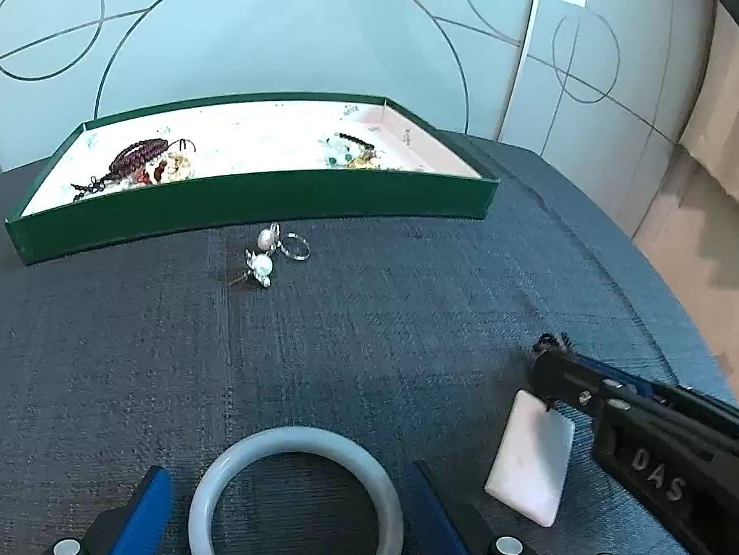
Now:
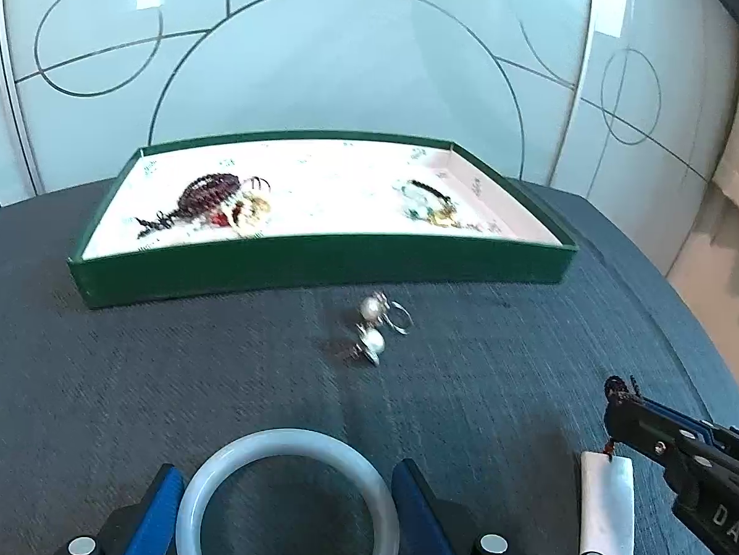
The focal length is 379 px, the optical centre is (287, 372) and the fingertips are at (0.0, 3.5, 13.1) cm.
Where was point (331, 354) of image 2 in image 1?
[226, 282]
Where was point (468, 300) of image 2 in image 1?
[377, 233]
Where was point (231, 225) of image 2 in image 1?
[152, 182]
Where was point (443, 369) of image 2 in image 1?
[337, 291]
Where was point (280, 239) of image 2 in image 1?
[189, 182]
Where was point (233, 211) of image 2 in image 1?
[156, 169]
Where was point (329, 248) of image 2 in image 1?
[237, 188]
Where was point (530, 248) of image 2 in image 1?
[445, 180]
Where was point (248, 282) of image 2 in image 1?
[162, 226]
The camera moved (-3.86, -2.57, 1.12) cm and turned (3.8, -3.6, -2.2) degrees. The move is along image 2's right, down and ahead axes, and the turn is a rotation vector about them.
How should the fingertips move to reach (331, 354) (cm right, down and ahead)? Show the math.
Match in image 1: (226, 282)
Lens distortion: small
Without the rotation = (226, 282) rotated by (-3.8, 3.6, 2.2) degrees = (254, 307)
Disparity in x = 254 - 331 = -77 px
Pixels from centre = 254 - 287 = -33 px
Depth = (focal length · move right - pixels from centre · move ahead) / disparity = (379 · (-3.86) - (-33) · 1.12) / (-77) = (-1462.94 - (-36.96)) / (-77) = -1425.98 / (-77) = 18.5 cm
Right of the camera = (x - centre x) · depth / focal length = (331 - 287) · 18.5 / 379 = 2.1 cm
Down from the camera = (y - centre y) · depth / focal length = (354 - 372) · 18.5 / 379 = -0.9 cm
From the fingertips = (right, down, depth) - fingertips = (2.1, -0.9, 18.5) - (0.0, 3.5, 13.1) = (2.1, -4.4, 5.4) cm
Between the fingers? no
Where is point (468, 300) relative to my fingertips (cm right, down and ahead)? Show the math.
Match in image 1: (377, 233)
Lens distortion: too large to triangulate
Estimated depth ≈ 21.0 cm
Right of the camera ≈ 11.1 cm
Down from the camera ≈ -4.4 cm
From the fingertips = (right, down, depth) - fingertips = (11.1, -4.4, 21.0) - (0.0, 3.5, 13.1) = (11.1, -7.9, 7.9) cm
Between the fingers? no
